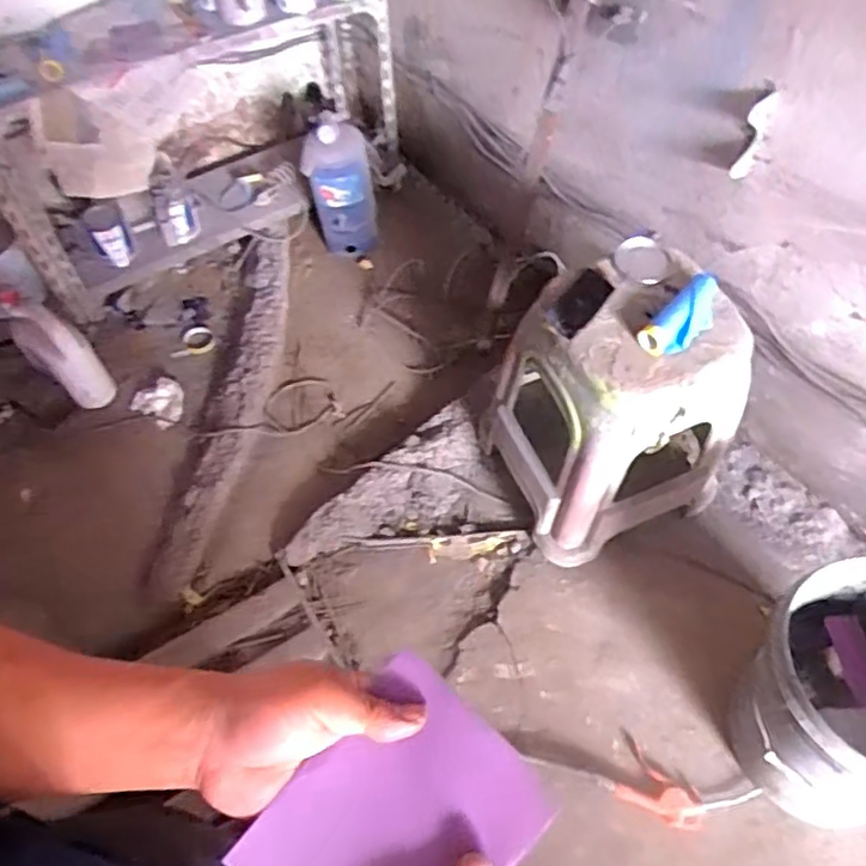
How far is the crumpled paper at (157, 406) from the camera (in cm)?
176.1
